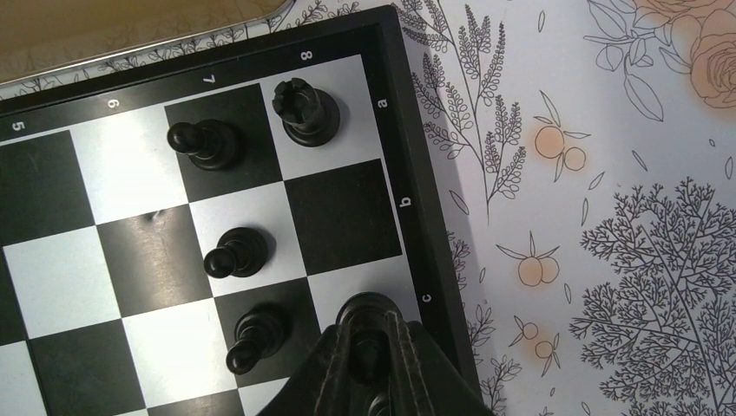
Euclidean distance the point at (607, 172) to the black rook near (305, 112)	11.0 centimeters
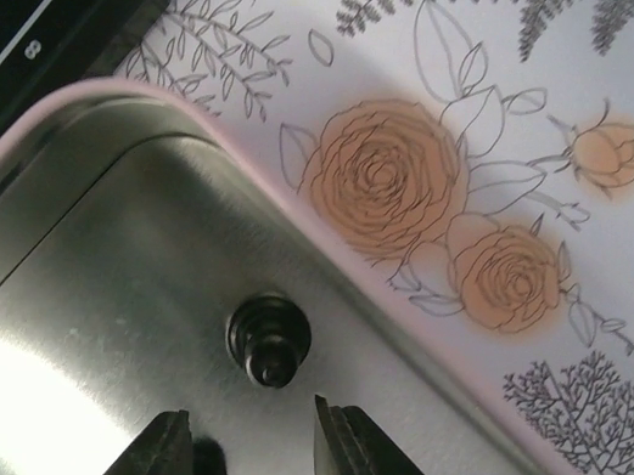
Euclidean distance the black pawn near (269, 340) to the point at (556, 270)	7.9 centimeters
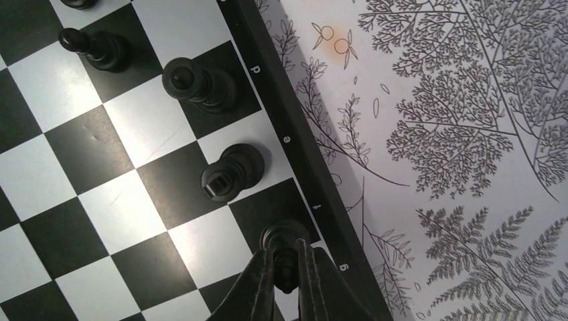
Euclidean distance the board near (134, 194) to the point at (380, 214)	11.7 centimeters
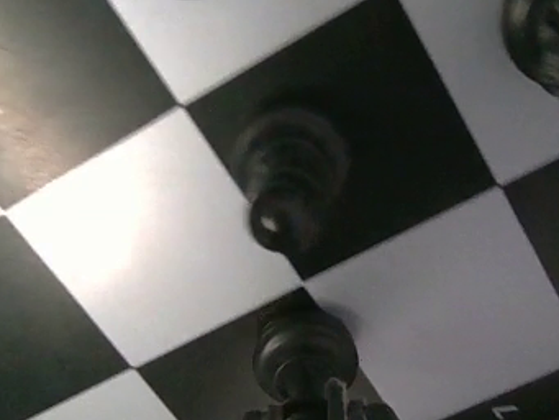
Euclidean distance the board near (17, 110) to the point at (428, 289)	6.3 centimeters
